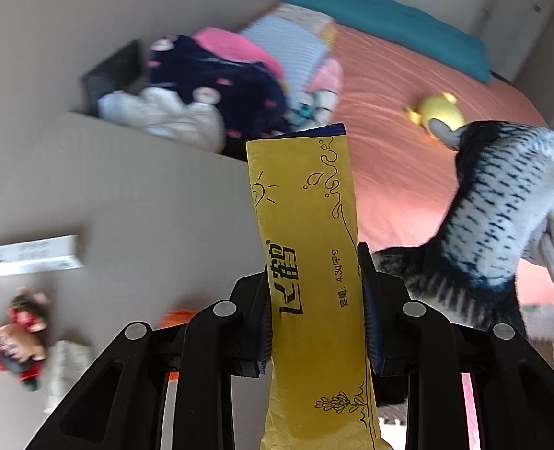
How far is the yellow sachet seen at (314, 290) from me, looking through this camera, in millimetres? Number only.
95
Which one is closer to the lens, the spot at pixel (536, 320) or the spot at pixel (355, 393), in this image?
spot at pixel (355, 393)
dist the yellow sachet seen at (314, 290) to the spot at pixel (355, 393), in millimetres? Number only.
41
